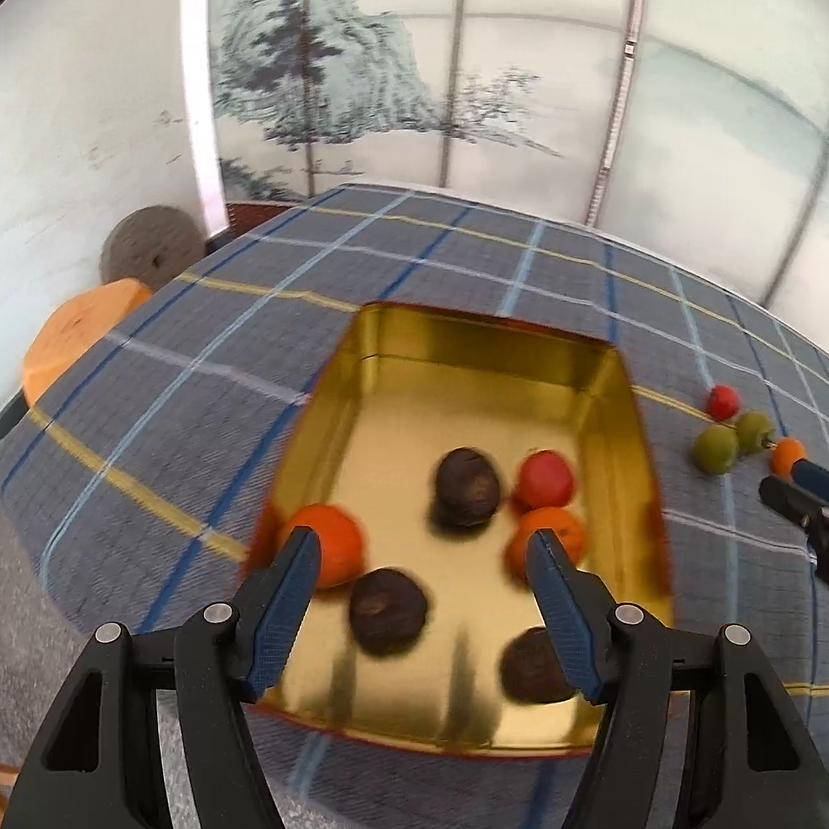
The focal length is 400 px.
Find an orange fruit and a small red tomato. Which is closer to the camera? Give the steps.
Orange fruit: at (338, 533), depth: about 16.6 cm
Small red tomato: at (544, 477), depth: about 19.6 cm
Compare the depths: 16.6 < 19.6
Closer to the camera: orange fruit
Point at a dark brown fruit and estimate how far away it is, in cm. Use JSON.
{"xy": [388, 603], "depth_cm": 15.2}
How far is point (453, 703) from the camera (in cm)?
14.7
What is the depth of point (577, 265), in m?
0.42
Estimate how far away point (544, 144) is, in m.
0.74
